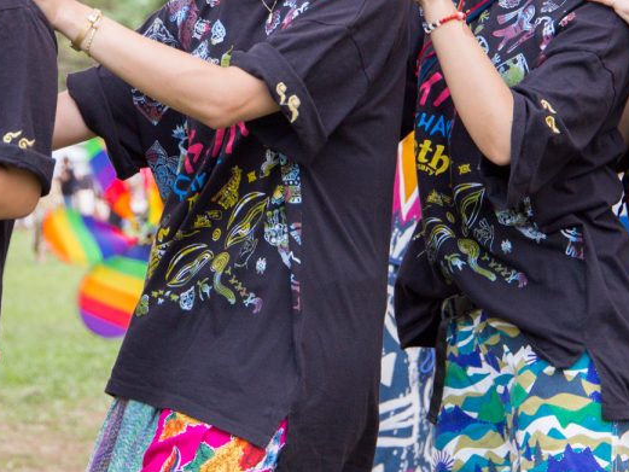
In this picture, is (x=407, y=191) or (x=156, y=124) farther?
(x=407, y=191)

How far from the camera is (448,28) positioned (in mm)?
2945

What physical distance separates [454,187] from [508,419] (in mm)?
473

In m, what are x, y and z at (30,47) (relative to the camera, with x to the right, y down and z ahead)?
(-0.53, -0.35, 2.86)

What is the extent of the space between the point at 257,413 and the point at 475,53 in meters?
0.78

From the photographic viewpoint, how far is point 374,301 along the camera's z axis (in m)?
3.00

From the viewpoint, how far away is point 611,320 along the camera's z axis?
10.1 feet

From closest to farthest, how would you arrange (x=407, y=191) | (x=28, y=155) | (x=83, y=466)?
(x=28, y=155) → (x=407, y=191) → (x=83, y=466)

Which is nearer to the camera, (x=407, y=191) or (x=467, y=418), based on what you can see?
(x=467, y=418)

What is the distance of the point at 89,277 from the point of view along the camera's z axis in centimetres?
1252

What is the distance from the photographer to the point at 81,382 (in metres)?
11.9

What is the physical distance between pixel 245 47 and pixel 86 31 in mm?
364

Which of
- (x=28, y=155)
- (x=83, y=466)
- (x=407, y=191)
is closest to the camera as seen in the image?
(x=28, y=155)

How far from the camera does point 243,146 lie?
3.02m

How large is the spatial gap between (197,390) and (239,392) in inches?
3.3

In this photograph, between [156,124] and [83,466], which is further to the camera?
[83,466]

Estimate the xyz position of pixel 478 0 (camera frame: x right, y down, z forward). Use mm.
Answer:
(347, -498, 3283)

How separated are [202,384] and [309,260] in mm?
305

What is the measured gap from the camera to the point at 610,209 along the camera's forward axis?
3159 millimetres

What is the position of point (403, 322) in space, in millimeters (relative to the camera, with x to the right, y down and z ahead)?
(190, 185, 3350)

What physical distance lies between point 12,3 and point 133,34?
244 mm

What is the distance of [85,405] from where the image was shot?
10928 millimetres

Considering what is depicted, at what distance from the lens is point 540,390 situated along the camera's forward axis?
305 centimetres
